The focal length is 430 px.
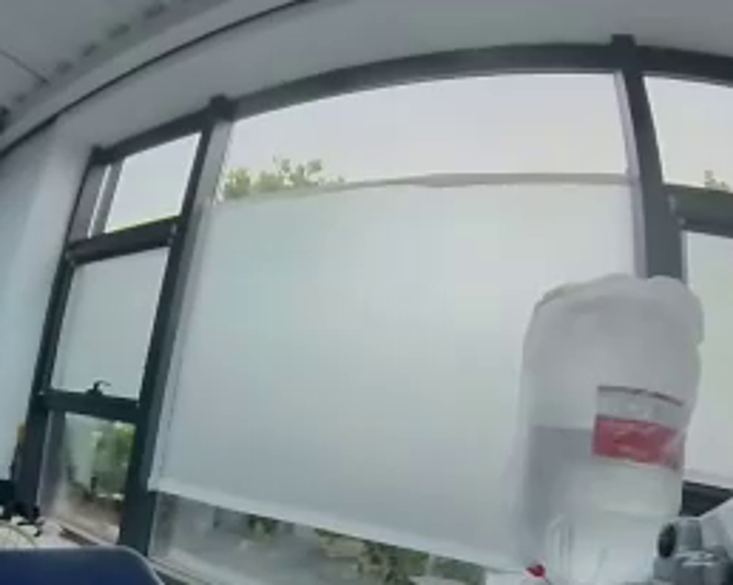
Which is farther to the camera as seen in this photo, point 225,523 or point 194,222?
point 194,222

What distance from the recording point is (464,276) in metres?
1.53

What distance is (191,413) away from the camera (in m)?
1.65

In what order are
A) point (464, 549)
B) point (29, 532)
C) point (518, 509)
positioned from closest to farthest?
point (518, 509)
point (464, 549)
point (29, 532)

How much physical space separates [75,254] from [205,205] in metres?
0.90

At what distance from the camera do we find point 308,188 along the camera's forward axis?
1.88 metres

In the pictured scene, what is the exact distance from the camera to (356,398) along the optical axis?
57.76 inches

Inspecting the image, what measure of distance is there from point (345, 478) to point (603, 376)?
0.99 meters

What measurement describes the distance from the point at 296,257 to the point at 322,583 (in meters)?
1.26

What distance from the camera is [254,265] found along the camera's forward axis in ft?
5.98

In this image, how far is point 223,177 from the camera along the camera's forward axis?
2.13 metres

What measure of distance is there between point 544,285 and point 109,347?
1.91 m

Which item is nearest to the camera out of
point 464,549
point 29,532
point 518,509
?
point 518,509

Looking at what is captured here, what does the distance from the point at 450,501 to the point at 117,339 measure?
1699mm

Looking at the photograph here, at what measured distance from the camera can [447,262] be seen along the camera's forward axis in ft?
5.15

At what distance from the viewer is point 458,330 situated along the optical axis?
4.801 ft

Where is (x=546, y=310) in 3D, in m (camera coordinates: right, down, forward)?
(0.293, 0.019, 0.718)

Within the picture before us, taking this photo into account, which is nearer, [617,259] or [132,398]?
[617,259]

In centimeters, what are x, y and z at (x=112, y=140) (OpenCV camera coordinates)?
(-148.6, -104.1, 248.8)

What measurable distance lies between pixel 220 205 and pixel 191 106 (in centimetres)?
69.2

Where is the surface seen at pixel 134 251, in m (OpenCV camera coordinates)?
(-1.137, -0.267, 2.052)

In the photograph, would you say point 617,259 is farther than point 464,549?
Yes

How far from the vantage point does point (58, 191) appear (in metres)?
2.25
